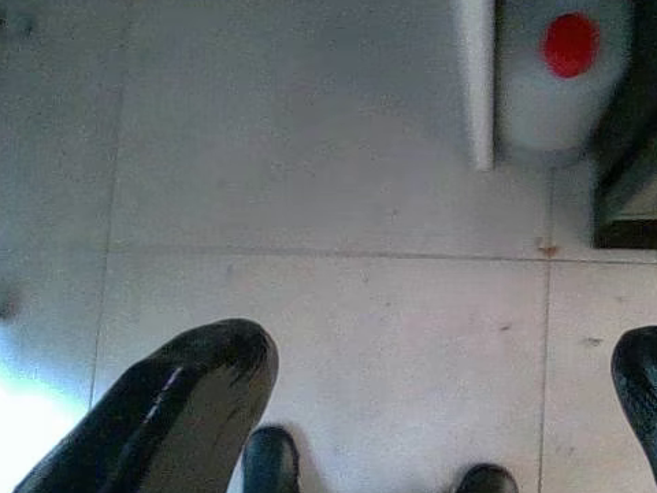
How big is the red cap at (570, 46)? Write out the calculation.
True span: about 5.2 cm
Edge pixels: (570, 13), (570, 78)
Span in pixels = 78 - 13 = 65 px
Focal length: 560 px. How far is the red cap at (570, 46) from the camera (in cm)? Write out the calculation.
Depth = focal length * true span / span in pixels = 560 * 5.2 / 65 = 44.8 cm
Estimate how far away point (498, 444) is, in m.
0.653
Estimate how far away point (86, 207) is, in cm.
75.8
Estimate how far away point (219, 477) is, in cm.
8.4
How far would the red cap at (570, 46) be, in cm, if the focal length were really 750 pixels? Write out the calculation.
Depth = focal length * true span / span in pixels = 750 * 5.2 / 65 = 60.0 cm
